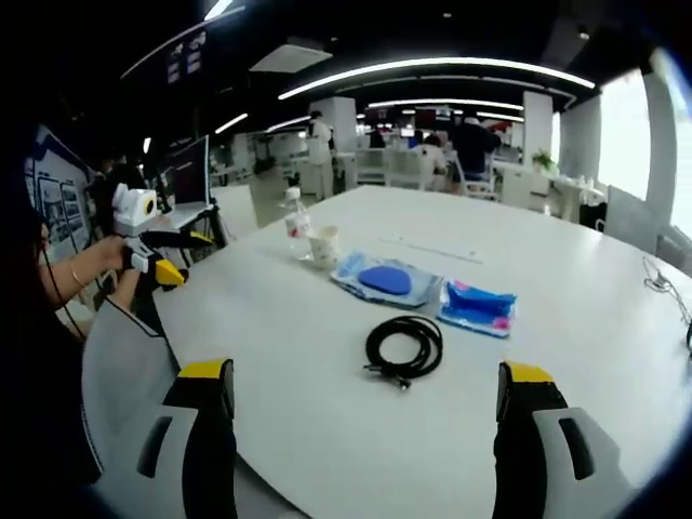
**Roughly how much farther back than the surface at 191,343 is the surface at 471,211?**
Roughly 47.7 cm farther from the camera.

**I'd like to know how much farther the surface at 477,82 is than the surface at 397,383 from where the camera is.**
I'd say 335.4 cm.

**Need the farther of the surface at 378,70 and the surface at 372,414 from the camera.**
The surface at 378,70 is further away.

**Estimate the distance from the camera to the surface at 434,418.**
Looks like 21.3 cm.

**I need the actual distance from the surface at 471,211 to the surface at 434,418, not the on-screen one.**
Just about 78.8 cm.

